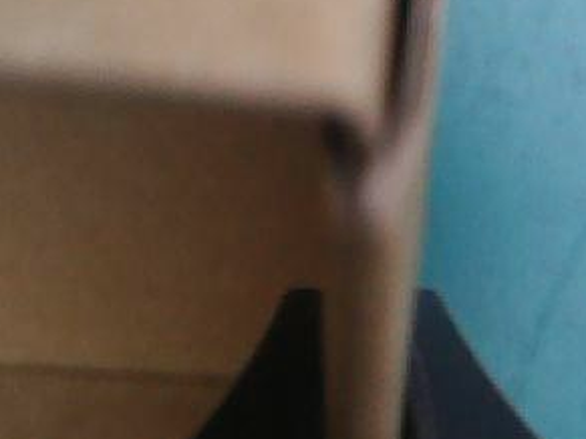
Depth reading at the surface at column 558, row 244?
22.6 centimetres
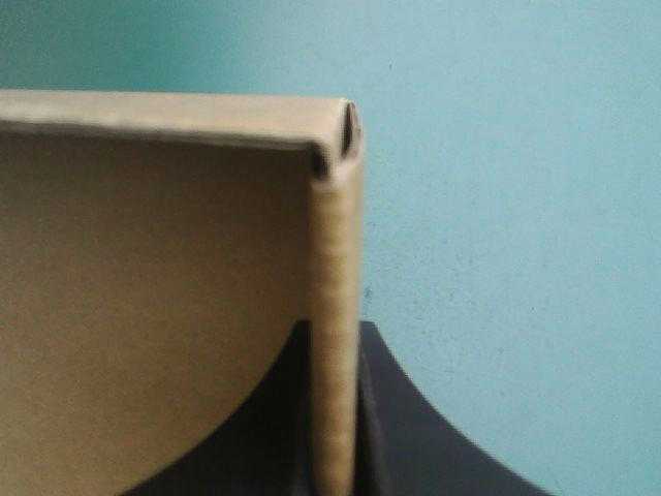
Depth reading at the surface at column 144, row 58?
48.0 centimetres
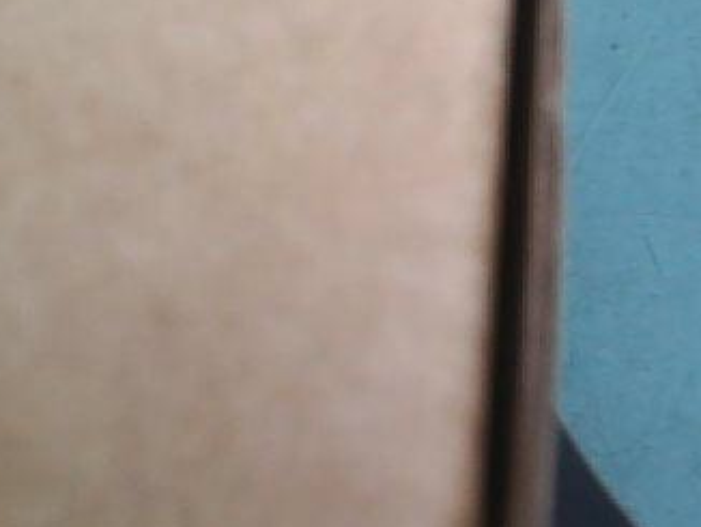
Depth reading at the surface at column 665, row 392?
24.0 centimetres
